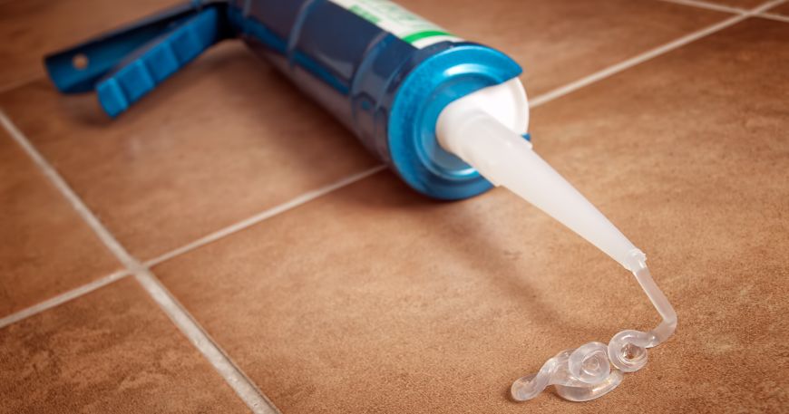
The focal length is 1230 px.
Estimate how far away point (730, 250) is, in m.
0.37
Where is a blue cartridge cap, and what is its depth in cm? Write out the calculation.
Position in the image: (427, 110)
Edges: (416, 189), (465, 43)
Size in the image = sqrt((465 - 416)^2 + (189 - 43)^2) = 154 px
Real size: about 5.3 cm
Depth = focal length * real size / size in the image = 1230 * 5.3 / 154 = 42.3 cm
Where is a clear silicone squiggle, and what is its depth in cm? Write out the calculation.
Position in the image: (599, 356)
Edges: (516, 399), (667, 300)
Size in the image = sqrt((667 - 516)^2 + (399 - 300)^2) = 181 px
Real size: about 5.0 cm
Depth = focal length * real size / size in the image = 1230 * 5.0 / 181 = 34.0 cm
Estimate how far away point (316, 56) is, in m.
0.47
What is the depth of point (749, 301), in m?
0.35
